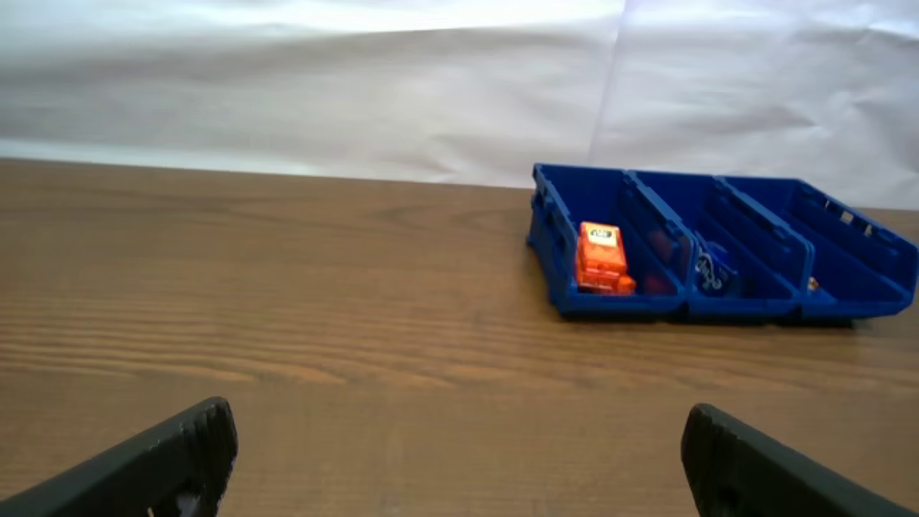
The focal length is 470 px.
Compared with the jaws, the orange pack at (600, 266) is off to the right.
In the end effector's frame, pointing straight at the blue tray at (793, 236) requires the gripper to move down.
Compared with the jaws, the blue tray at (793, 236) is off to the right.
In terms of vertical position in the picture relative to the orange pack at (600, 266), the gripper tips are further down.
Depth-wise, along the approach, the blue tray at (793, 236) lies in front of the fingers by 297mm.
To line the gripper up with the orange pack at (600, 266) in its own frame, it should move 112mm to the right and 110mm down.
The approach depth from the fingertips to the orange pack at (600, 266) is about 294mm.
